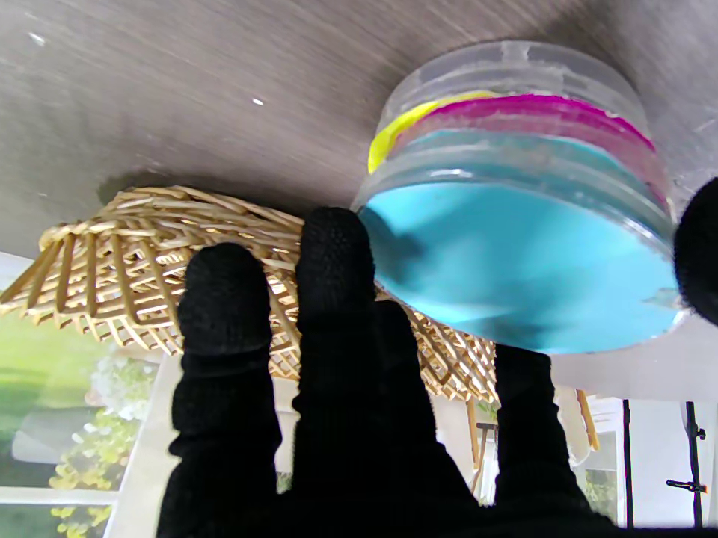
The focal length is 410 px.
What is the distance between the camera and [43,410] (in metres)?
0.448

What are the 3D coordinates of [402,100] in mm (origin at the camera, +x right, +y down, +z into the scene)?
(13, -47, 114)

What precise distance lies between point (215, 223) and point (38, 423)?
0.393m

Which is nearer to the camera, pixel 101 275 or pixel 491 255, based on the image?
pixel 491 255

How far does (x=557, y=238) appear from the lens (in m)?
0.080

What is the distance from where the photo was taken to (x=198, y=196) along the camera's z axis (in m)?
0.214

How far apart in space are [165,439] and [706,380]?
0.672 metres

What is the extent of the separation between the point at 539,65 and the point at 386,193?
5.1 centimetres

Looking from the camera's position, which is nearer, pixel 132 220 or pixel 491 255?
pixel 491 255

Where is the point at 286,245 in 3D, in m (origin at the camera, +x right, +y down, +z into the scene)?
(-0.036, -0.012, 0.208)

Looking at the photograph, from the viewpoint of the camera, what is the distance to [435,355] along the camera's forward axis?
0.720 ft

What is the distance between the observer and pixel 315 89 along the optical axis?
0.435 feet

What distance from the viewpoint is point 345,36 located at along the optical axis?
11.2 cm

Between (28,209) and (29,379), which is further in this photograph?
(29,379)

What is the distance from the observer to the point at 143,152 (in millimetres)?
192

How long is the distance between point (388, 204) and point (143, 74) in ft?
0.351

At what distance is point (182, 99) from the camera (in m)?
0.151

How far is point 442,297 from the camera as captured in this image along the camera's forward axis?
112 mm

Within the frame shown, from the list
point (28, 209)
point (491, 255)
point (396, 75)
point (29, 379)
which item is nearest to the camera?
point (491, 255)

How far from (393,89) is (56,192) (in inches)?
8.98

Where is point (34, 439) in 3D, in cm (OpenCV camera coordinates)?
(-32.2, 17.0, 43.8)

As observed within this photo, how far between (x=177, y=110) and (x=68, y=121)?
0.057 meters

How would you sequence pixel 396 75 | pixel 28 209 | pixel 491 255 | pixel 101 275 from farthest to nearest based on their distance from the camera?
1. pixel 28 209
2. pixel 101 275
3. pixel 396 75
4. pixel 491 255
